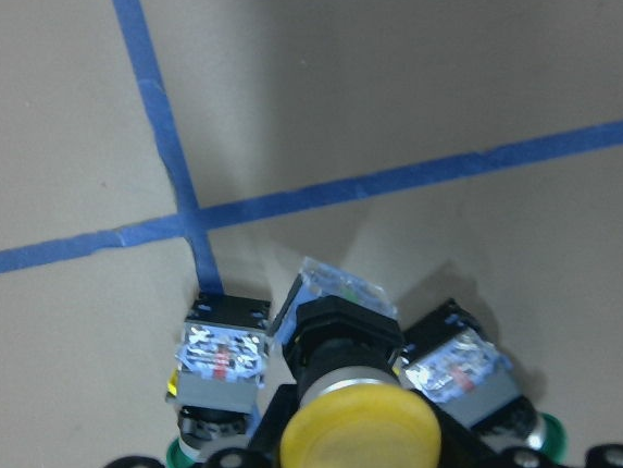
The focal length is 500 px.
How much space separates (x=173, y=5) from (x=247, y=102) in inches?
1.70

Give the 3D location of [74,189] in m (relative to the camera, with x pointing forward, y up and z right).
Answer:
(0.206, 0.018, -0.097)

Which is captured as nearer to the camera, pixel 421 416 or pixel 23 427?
pixel 421 416

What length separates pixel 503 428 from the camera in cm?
21.2

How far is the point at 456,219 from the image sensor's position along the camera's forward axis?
21.1 cm

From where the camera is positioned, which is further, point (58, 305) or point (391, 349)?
point (58, 305)

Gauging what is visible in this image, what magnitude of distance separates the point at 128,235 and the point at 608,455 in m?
0.18

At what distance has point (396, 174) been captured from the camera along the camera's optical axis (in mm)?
205

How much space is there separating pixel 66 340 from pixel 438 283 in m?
0.17

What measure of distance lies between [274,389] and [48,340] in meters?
0.10

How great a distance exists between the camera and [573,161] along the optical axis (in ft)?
0.67

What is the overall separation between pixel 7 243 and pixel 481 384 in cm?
20.7

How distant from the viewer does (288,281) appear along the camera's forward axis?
0.721 ft

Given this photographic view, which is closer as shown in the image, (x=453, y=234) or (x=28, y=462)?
(x=453, y=234)

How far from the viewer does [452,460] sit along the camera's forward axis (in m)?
0.12

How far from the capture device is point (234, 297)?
21.9 cm

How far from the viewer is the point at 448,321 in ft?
0.70

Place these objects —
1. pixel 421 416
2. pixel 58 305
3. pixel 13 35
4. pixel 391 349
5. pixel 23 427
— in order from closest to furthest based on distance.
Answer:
pixel 421 416, pixel 391 349, pixel 13 35, pixel 58 305, pixel 23 427

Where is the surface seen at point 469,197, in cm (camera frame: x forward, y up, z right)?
(20.8, 1.5, 6.5)

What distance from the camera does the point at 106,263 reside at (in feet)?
0.71

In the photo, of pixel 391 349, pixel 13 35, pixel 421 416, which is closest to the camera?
pixel 421 416

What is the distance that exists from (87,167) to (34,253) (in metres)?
0.05

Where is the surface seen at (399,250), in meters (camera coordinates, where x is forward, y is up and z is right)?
(0.216, -0.007, 0.038)
